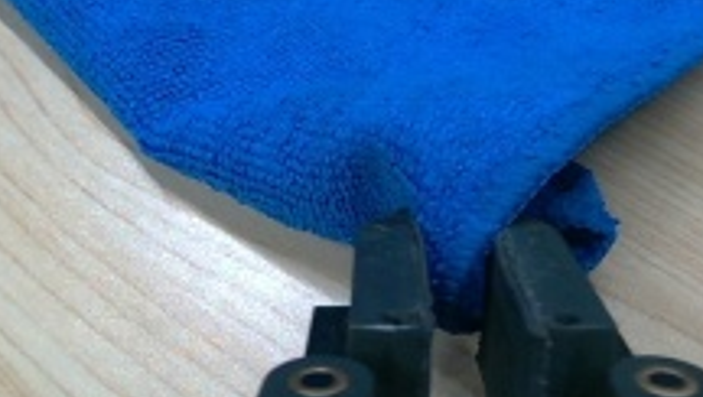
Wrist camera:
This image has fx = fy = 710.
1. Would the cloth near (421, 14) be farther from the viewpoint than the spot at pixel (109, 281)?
Yes
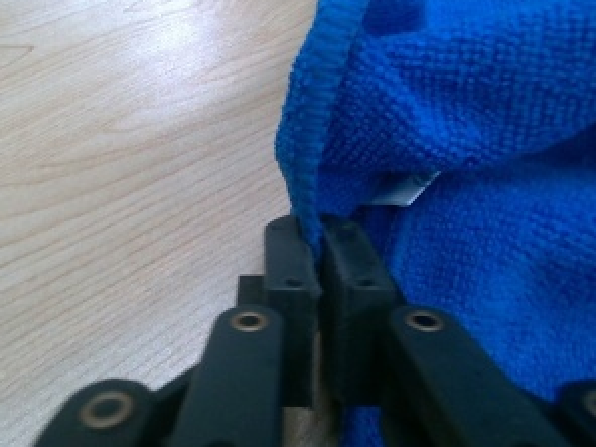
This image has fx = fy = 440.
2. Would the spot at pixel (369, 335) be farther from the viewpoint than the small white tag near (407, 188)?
No
